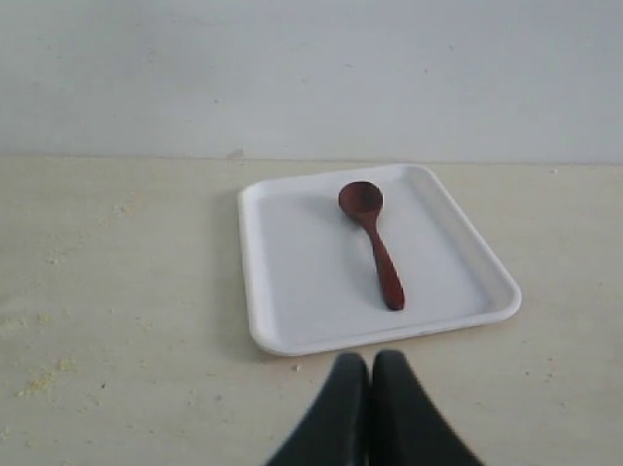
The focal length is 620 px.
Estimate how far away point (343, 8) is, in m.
0.59
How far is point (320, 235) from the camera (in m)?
0.55
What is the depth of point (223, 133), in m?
0.68
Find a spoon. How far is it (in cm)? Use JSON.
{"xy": [360, 198], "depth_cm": 57.3}
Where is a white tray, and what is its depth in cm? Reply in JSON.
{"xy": [310, 274], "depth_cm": 49.6}
